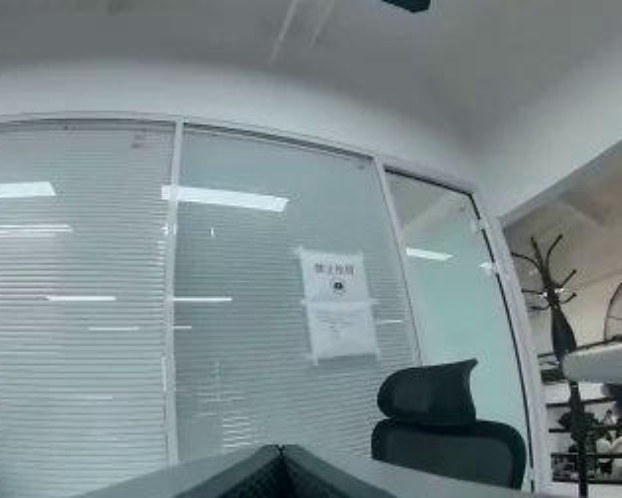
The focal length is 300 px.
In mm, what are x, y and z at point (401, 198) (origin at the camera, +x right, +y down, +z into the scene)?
(530, -301, 1746)

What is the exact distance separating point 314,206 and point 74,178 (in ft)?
3.388

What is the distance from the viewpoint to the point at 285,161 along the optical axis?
1450mm

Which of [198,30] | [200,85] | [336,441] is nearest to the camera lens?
[336,441]

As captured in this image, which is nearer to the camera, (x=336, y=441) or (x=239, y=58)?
(x=336, y=441)

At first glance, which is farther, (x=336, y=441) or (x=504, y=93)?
(x=504, y=93)

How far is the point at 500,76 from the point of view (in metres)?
2.168

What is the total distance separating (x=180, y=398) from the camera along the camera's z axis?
31.90 inches

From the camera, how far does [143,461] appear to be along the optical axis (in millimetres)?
672

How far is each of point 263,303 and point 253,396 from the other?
1.114ft

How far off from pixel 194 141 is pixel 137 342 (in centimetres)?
91.8

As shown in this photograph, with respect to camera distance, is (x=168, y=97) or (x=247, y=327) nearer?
(x=247, y=327)

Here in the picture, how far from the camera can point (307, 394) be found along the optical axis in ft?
3.242

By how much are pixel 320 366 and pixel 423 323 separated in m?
0.618

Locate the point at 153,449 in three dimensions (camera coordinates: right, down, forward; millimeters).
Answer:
(-478, 603, 702)

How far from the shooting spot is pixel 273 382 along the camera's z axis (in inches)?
37.73

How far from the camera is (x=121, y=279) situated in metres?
0.899

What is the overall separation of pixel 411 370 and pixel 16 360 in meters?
1.221

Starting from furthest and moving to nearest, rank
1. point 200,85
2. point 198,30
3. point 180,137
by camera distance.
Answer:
point 198,30, point 200,85, point 180,137

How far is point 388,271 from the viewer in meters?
1.407

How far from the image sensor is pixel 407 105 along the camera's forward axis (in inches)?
87.44

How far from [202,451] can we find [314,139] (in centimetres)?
150.3

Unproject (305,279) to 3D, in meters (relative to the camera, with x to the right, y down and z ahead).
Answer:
(-0.023, 0.121, 1.187)
